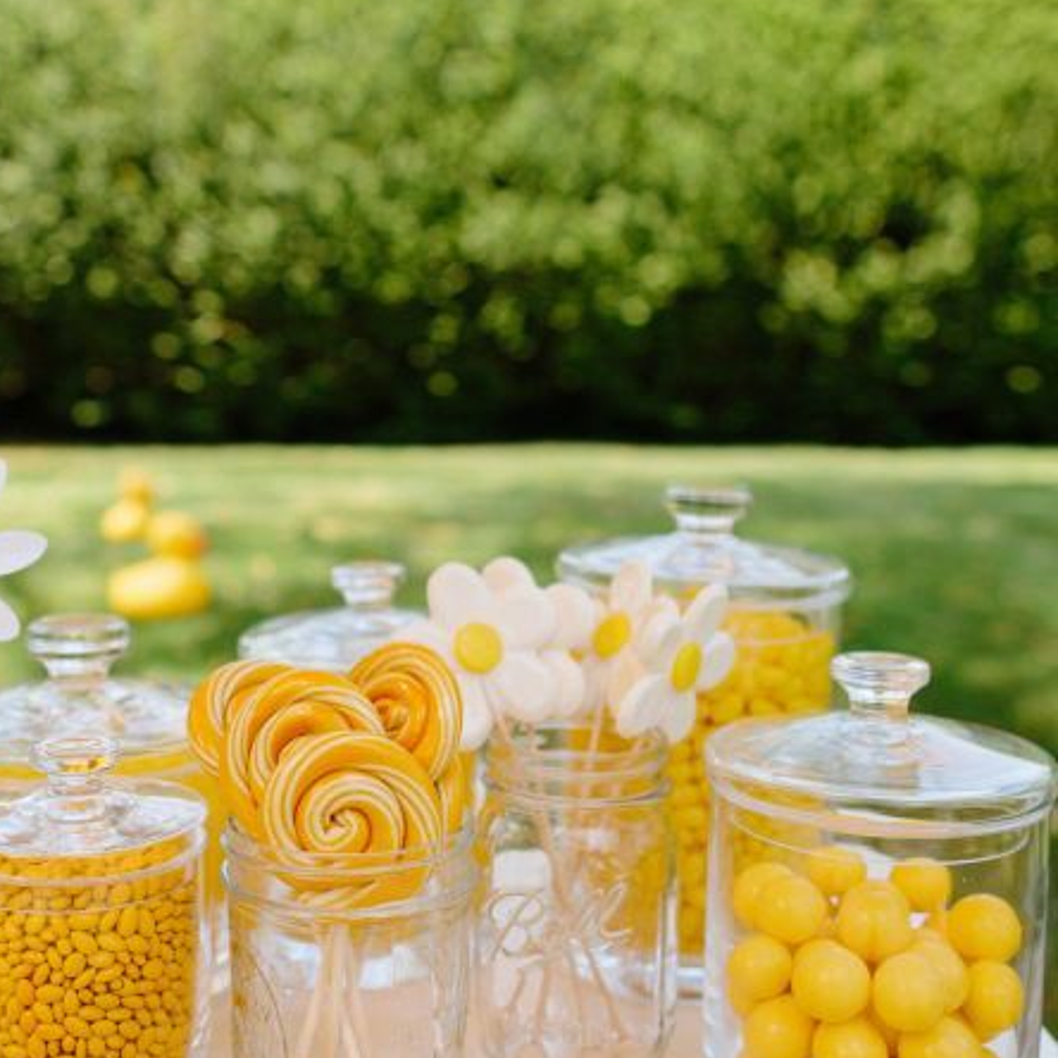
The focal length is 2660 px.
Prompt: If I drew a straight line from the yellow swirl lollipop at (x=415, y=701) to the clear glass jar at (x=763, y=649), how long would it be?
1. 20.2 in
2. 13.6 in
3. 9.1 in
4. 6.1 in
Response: 3

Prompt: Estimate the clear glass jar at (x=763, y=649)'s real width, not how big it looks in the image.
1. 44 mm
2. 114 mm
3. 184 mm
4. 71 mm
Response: 2

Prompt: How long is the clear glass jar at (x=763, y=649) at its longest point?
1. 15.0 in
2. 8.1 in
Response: 2

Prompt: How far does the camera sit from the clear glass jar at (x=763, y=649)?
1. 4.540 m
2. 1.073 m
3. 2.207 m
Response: 2

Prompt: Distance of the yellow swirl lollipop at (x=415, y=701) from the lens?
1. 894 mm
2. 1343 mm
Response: 1

